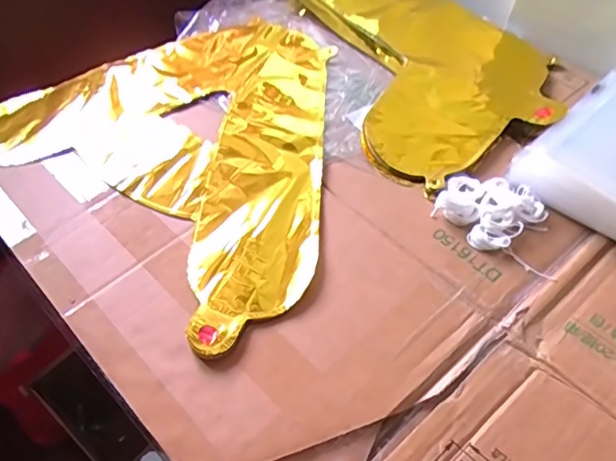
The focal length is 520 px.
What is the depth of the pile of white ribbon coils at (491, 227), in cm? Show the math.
Edges: (448, 180), (553, 280)
True size ≈ 12.4 cm
Apparent size = sqrt((553 - 448)^2 + (280 - 180)^2) = 145 px
Depth = focal length * true size / apparent size = 520 * 12.4 / 145 = 44.5 cm
